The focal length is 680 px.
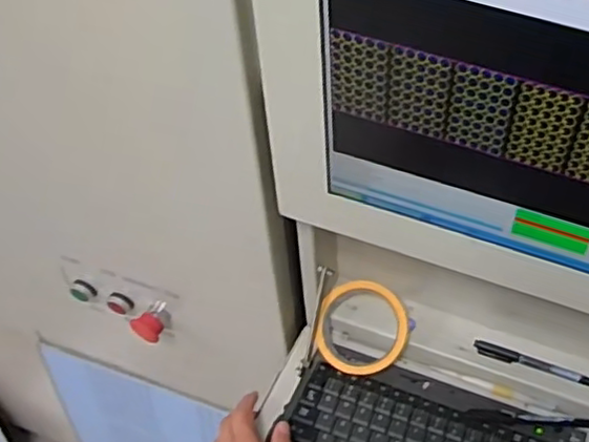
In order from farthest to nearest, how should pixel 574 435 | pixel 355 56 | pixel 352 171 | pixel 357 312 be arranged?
pixel 357 312, pixel 574 435, pixel 352 171, pixel 355 56

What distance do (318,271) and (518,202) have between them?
26.2cm

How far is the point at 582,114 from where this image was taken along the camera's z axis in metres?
0.380

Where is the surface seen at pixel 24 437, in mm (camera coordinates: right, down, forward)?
(-570, 471, 1589)

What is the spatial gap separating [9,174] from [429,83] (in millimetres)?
1101

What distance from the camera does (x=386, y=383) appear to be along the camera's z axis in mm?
698

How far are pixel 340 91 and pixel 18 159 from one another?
1.001 meters

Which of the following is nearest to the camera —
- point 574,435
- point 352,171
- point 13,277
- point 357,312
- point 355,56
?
point 355,56

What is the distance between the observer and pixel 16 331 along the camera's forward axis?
1505 millimetres

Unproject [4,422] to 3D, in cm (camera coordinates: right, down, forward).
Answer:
(-60.7, 43.6, 158.5)

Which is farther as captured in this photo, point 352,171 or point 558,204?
point 352,171

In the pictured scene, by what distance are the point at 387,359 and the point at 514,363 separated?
0.131 m

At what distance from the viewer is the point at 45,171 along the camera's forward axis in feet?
4.475

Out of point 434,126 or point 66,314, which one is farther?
point 66,314

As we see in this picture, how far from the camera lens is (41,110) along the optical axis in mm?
1327

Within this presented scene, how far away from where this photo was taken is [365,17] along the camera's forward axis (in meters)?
0.688

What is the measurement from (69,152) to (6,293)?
1.022 feet

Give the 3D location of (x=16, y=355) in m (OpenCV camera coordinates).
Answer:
(-0.564, 0.282, 1.536)

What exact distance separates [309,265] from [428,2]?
0.959 ft

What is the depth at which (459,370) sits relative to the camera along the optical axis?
68.4 cm

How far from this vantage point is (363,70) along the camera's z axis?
17.12 inches

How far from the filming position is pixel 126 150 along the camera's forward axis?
1474mm

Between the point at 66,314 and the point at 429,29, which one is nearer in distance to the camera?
the point at 429,29
